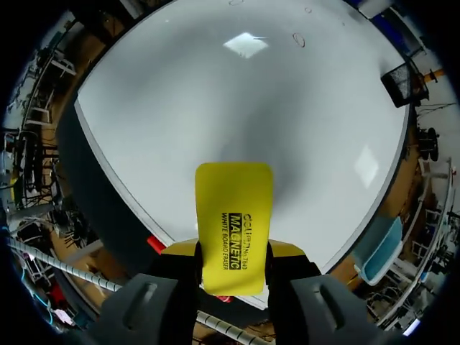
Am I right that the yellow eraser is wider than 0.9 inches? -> Yes
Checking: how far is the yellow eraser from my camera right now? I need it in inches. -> 3.4
